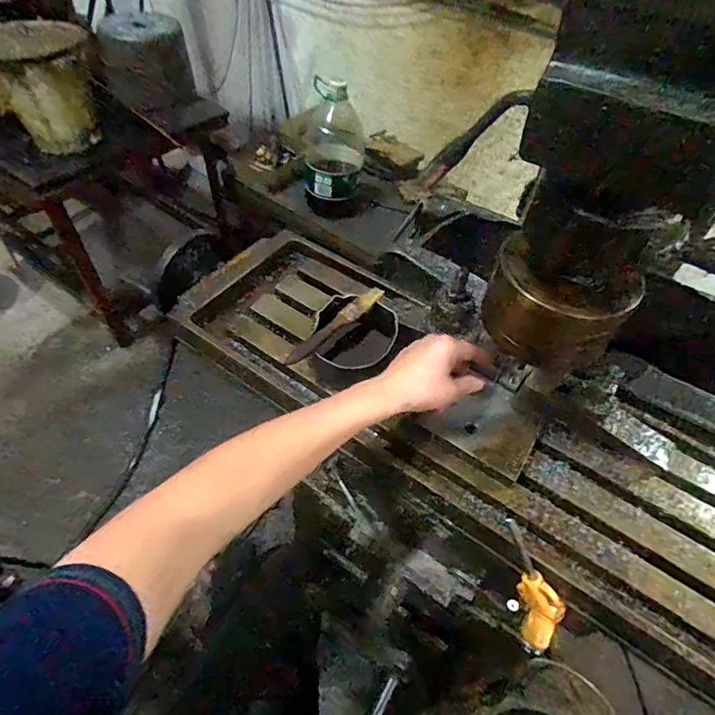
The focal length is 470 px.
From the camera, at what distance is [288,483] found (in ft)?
1.25

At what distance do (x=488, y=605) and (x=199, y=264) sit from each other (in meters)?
0.66

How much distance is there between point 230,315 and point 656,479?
0.56 meters

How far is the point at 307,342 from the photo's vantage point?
1.725ft

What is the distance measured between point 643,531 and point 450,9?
1.55 m

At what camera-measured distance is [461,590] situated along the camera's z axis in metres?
0.58

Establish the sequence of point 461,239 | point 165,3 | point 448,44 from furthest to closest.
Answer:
point 165,3, point 448,44, point 461,239

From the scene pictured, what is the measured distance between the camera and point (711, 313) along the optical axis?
0.66 metres

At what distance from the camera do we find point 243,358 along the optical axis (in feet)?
2.07

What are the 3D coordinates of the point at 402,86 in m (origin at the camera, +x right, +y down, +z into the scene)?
(0.156, -0.943, 1.619)

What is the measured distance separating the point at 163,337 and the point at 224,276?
0.12 m

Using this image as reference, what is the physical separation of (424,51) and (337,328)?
139.2 cm

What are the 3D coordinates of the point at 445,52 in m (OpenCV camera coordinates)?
(0.283, -0.979, 1.497)

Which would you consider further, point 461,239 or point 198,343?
point 461,239

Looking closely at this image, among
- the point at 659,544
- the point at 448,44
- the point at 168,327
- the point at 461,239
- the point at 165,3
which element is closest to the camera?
the point at 659,544

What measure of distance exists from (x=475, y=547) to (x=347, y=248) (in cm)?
114.1

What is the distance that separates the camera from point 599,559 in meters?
0.46

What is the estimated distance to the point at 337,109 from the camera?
1334 mm

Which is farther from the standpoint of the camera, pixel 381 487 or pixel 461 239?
pixel 461 239

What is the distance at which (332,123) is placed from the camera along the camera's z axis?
1.36 metres

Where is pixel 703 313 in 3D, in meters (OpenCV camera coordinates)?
(0.494, -0.063, 0.665)

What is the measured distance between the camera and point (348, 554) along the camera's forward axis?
2.046ft

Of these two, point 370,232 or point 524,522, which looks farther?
point 370,232
